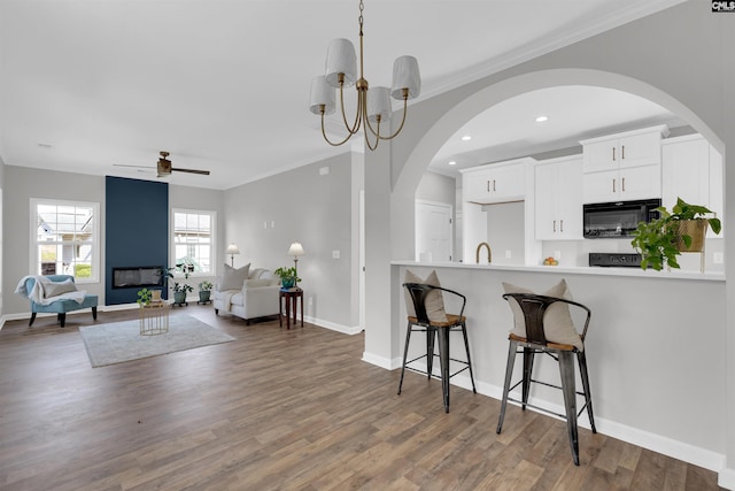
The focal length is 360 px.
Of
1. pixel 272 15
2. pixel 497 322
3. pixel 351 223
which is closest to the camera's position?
pixel 272 15

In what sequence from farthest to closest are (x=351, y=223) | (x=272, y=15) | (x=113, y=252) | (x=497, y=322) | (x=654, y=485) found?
(x=113, y=252)
(x=351, y=223)
(x=497, y=322)
(x=272, y=15)
(x=654, y=485)

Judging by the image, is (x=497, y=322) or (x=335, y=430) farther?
(x=497, y=322)

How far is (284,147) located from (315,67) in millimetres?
2487

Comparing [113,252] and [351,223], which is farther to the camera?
[113,252]

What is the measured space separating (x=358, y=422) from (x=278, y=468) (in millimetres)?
691

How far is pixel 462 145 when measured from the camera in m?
5.07

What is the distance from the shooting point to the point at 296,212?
6297 mm

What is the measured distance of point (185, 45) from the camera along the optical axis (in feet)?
8.62

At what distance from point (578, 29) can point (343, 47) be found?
168 centimetres

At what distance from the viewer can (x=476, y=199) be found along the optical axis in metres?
5.58

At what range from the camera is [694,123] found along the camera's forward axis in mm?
2123

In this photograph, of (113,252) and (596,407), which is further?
(113,252)

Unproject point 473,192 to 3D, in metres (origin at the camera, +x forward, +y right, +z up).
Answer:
(5.59, 1.67, 0.83)

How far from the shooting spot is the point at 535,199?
5023 millimetres

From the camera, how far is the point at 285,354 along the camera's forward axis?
13.6 ft

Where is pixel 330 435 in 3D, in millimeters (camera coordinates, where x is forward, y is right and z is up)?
(2375, -249, -1263)

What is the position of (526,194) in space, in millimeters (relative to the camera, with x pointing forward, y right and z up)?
(5023, 2243, 713)

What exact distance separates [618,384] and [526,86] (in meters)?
2.27

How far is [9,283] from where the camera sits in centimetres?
620

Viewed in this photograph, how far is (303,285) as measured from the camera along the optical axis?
614cm

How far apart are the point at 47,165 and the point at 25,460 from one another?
625 cm

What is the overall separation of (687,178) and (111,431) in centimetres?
565
